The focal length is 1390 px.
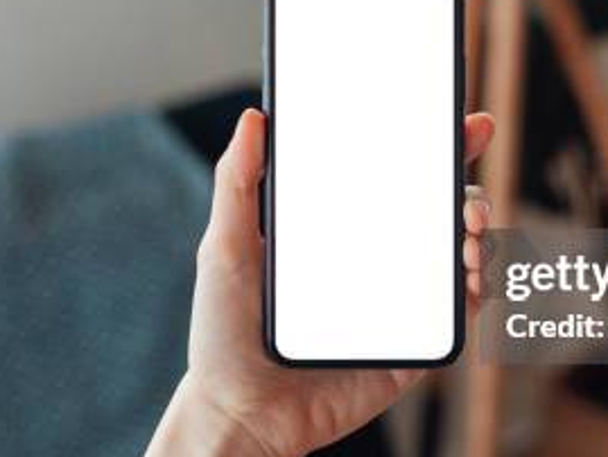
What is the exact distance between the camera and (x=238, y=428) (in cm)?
48

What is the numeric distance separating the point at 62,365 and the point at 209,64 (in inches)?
17.4

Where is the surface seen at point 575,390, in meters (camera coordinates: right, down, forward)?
(0.27, 0.16, 1.41)

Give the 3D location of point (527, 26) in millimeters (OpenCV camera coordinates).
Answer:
(206, -186, 1266)

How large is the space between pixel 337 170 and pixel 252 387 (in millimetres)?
87

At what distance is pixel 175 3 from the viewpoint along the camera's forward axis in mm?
1232

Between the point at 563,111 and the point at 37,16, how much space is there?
0.49 meters

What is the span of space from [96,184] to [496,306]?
490 mm

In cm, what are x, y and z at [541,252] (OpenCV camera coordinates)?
(11, 1, 64)

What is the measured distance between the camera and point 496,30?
44.3 inches

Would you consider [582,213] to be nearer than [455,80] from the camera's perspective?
No

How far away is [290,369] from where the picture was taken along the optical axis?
0.48 metres

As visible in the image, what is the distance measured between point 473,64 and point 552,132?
0.13 m

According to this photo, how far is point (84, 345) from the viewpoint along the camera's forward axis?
3.06 ft

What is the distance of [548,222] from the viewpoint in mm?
1448

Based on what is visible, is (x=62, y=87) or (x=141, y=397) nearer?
(x=141, y=397)

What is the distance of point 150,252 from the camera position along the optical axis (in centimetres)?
95

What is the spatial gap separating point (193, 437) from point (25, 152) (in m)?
0.57

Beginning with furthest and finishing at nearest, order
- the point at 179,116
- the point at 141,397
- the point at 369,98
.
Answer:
the point at 179,116 → the point at 141,397 → the point at 369,98

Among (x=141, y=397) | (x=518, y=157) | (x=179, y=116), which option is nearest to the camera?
(x=141, y=397)

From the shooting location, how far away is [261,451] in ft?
1.59

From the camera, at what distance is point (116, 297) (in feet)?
3.07

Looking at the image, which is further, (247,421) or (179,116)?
(179,116)
